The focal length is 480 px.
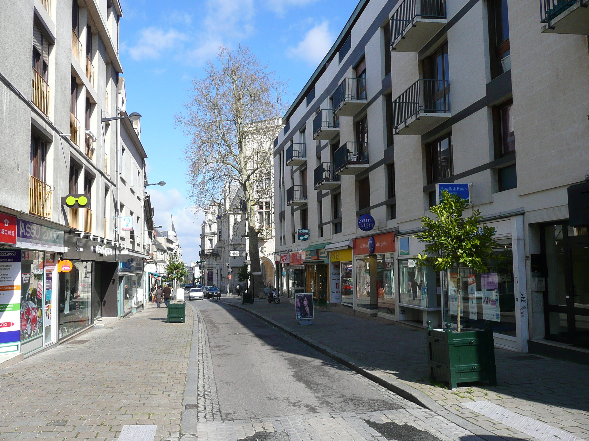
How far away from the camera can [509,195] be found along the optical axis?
11.3 m

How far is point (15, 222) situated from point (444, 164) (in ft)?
37.6

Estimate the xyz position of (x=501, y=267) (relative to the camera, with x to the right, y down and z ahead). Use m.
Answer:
(4.87, 1.10, 11.47)

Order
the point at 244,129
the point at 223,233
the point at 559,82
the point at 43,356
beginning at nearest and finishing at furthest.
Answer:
the point at 559,82 → the point at 43,356 → the point at 244,129 → the point at 223,233

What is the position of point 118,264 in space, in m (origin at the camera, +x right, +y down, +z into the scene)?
(-7.73, 1.93, 21.01)

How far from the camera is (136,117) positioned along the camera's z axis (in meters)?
17.8

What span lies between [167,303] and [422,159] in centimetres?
1382

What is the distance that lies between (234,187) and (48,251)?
89.4 feet

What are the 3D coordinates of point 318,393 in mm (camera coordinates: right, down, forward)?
(393, 2847, 7930)

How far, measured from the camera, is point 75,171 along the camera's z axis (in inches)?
640

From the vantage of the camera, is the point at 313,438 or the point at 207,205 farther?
the point at 207,205

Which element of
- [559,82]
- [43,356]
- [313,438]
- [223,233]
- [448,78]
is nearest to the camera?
[313,438]

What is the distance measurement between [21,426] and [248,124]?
30.6m

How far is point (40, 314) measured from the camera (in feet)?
39.6

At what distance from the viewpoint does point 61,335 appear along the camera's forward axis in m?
13.8

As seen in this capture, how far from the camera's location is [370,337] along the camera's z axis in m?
14.1

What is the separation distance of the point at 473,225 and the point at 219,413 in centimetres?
506

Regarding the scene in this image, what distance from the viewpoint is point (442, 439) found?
18.5ft

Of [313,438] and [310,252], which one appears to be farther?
[310,252]

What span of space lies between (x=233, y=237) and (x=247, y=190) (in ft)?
88.6

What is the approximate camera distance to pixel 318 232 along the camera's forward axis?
28309mm

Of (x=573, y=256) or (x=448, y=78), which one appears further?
(x=448, y=78)

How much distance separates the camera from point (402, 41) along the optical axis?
1500 centimetres
